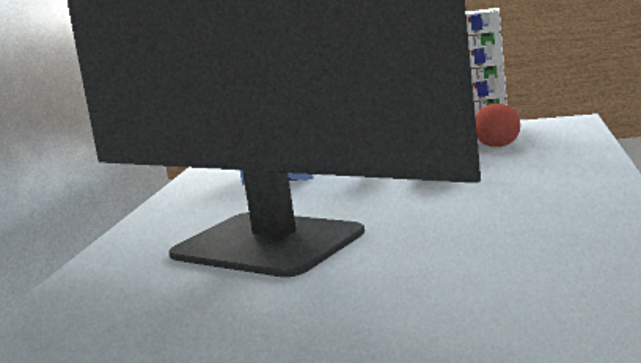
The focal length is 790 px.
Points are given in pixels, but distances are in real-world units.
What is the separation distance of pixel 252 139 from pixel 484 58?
615 millimetres

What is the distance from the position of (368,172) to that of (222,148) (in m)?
0.220

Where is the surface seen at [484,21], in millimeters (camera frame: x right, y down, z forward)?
(296, -289, 1413)

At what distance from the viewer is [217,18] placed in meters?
0.958

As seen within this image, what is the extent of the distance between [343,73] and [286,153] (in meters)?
0.136

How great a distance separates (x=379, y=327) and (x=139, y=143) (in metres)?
0.506

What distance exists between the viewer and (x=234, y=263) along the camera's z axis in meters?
0.951

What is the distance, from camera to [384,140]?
0.874 m

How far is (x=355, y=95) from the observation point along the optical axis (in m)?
0.877

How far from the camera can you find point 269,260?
945 mm

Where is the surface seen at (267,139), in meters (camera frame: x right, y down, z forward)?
(-0.065, -0.052, 0.969)

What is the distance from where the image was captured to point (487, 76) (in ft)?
4.726

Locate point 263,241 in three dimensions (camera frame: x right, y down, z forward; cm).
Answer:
(-7.4, 7.6, 101.3)

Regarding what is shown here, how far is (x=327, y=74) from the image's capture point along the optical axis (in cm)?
89.0

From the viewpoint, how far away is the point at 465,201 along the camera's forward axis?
1.093 m

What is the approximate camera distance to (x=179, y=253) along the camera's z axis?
1007 mm
